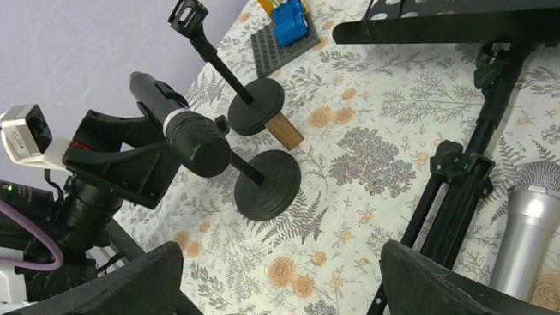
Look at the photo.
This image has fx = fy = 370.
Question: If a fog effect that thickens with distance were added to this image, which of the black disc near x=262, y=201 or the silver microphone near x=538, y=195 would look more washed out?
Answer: the black disc

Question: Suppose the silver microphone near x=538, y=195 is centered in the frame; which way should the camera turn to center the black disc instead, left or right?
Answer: left

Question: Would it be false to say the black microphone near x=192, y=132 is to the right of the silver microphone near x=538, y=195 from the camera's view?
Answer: yes

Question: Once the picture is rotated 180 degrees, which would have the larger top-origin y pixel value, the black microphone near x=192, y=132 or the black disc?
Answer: the black microphone

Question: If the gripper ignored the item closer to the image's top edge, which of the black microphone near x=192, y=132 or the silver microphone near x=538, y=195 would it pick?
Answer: the silver microphone

